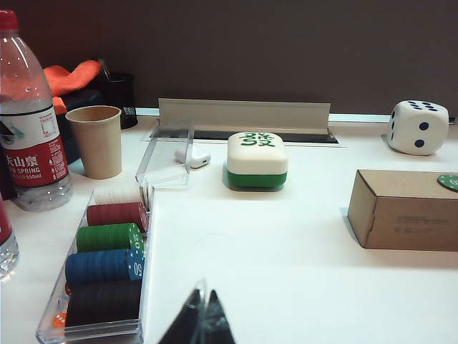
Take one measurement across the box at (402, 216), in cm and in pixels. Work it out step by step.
Real span ≈ 8.9 cm
Endpoints: (402, 248), (404, 171)
Span in the image = √((404 - 402)² + (248 - 171)²) = 77 px
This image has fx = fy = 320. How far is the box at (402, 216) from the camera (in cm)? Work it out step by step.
Distance from the camera = focal length × real span / span in the image = 320 × 8.9 / 77 = 37.0 cm
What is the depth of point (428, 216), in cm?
34.4
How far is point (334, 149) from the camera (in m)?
0.617
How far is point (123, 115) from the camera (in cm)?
67.9
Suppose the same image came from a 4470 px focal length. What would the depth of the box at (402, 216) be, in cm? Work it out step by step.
Distance from the camera = focal length × real span / span in the image = 4470 × 8.9 / 77 = 516.7 cm
